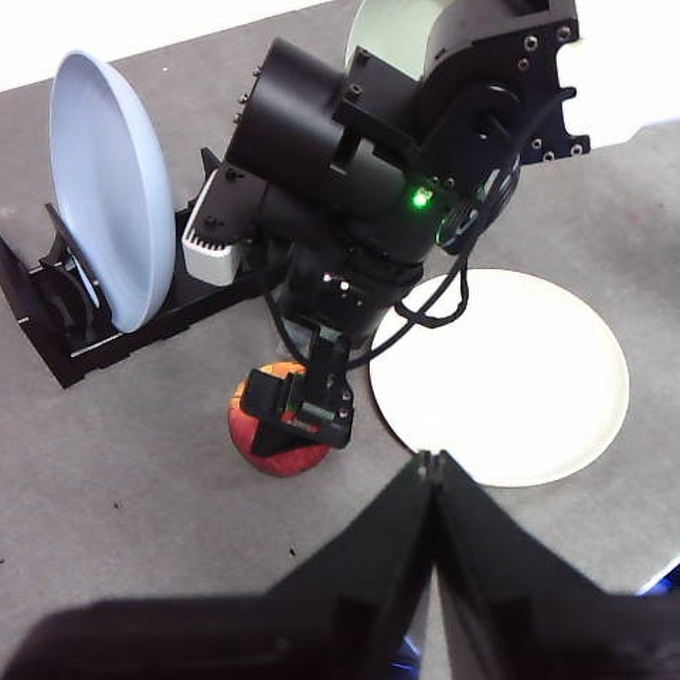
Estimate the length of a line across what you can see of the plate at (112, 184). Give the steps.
Actual span: about 18.8 cm
Edges: (78, 51), (145, 321)
Apparent span = sqrt((145 - 78)^2 + (321 - 51)^2) = 278 px
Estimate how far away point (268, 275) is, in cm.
36.1
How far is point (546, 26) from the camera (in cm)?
24.5
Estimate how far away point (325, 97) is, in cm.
27.4
